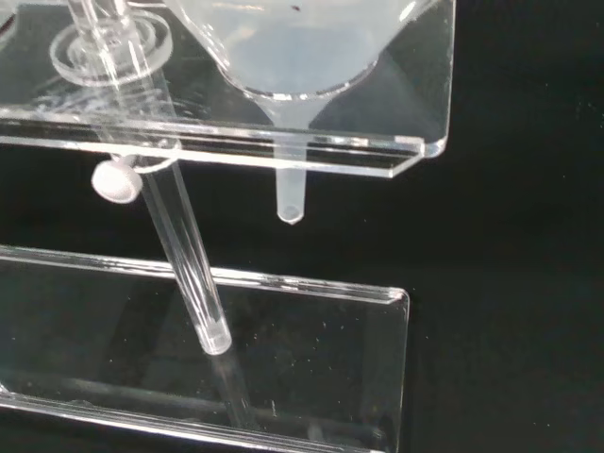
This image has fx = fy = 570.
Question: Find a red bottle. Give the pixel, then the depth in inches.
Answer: no red bottle in view

Question: Locate a white screw knob with one point.
Answer: x=117, y=179

Question: So how far away from us is the funnel stand @ x=358, y=360 in this picture?
Answer: 11.8 in

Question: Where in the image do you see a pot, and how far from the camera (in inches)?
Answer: not visible

